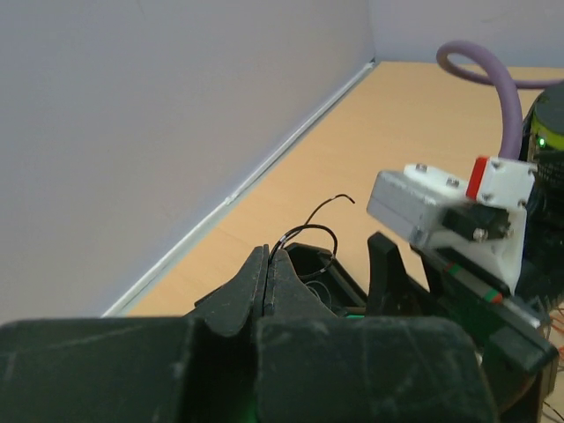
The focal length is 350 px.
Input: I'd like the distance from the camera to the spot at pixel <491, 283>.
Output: about 16.9 centimeters
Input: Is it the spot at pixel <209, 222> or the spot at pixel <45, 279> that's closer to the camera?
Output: the spot at pixel <45, 279>
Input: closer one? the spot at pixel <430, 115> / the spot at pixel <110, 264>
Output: the spot at pixel <110, 264>
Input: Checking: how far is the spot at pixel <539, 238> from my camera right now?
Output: about 18.7 centimeters
